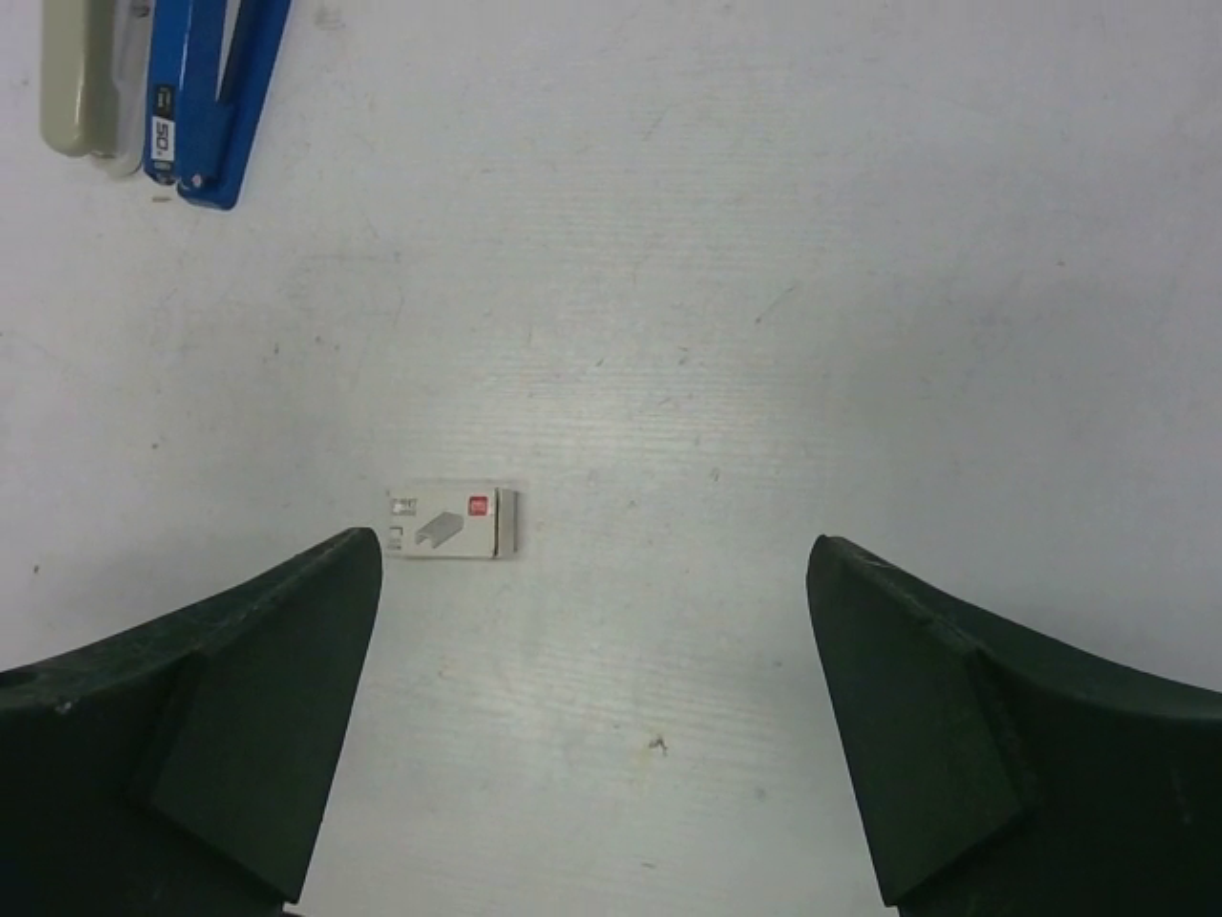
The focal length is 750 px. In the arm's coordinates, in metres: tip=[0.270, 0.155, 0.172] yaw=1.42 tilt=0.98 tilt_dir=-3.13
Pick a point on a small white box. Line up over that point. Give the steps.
Small white box: pixel (440, 520)
Spot straight below the gripper: (698, 536)
Offset right in the picture ≈ -0.109 m
Offset up in the picture ≈ 0.007 m
Picture right, in the arm's axes = (cos(yaw), sin(yaw)) = (cos(1.42), sin(1.42)) = (0.150, 0.989)
Picture up, in the arm's axes = (-sin(yaw), cos(yaw)) = (-0.989, 0.150)
Move = offset right · picture right + offset up · picture up = -0.109 · (0.150, 0.989) + 0.007 · (-0.989, 0.150) = (-0.023, -0.107) m
Goal = tip + move = (0.270, 0.155) + (-0.023, -0.107) = (0.247, 0.048) m
Distance to move = √((-0.023)² + (-0.107)²) = 0.109 m
Lined up before moving (within 0.02 m)? 0.109 ≥ 0.02, so no
